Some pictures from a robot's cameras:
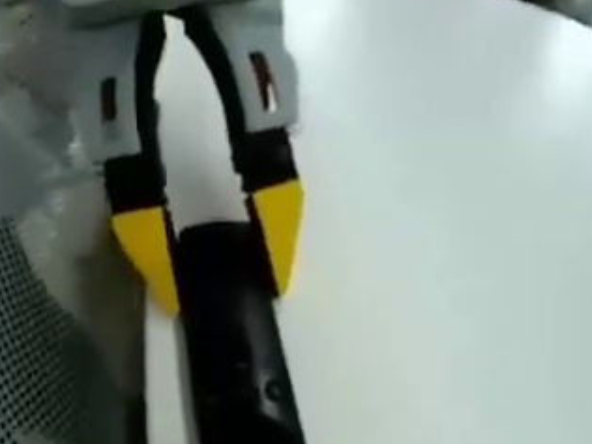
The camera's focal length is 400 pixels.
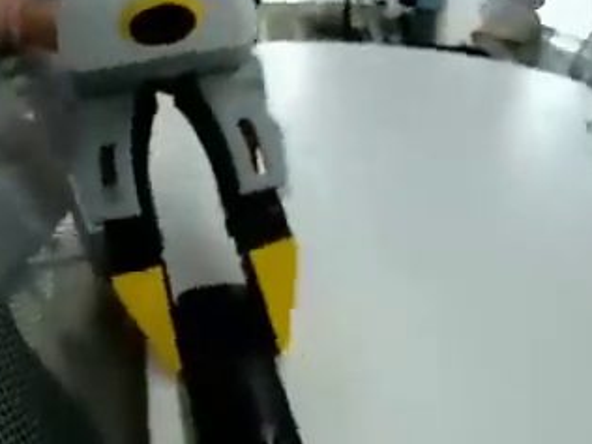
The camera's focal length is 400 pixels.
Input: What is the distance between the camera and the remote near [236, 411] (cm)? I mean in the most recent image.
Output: 13 centimeters
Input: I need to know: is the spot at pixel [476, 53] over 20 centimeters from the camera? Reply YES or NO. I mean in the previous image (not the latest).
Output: YES
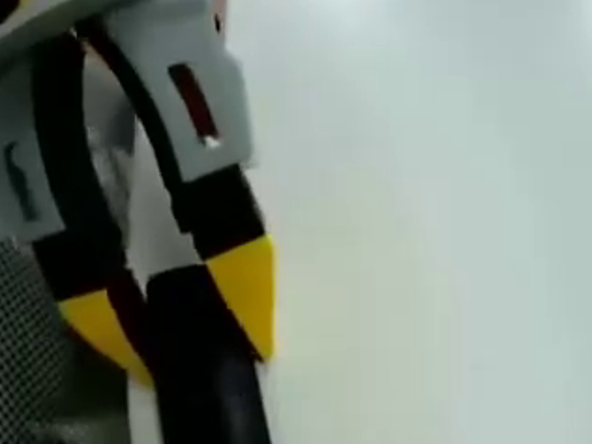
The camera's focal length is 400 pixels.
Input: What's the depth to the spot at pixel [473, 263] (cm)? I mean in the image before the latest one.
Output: 23 centimeters
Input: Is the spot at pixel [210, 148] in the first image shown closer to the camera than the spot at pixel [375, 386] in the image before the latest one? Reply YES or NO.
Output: NO
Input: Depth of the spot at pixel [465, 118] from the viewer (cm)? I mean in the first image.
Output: 29 centimeters
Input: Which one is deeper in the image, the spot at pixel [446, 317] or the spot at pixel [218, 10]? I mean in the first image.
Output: the spot at pixel [446, 317]
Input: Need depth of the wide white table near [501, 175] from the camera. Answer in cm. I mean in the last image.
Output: 17 centimeters
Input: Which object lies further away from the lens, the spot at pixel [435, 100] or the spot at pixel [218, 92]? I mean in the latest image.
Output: the spot at pixel [435, 100]
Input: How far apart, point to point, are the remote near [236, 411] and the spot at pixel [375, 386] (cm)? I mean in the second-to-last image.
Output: 7 centimeters
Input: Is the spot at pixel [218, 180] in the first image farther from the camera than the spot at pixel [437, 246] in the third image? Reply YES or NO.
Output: YES
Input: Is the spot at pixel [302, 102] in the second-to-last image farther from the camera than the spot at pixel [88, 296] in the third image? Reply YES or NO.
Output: YES
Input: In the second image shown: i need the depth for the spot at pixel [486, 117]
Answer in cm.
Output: 46 centimeters
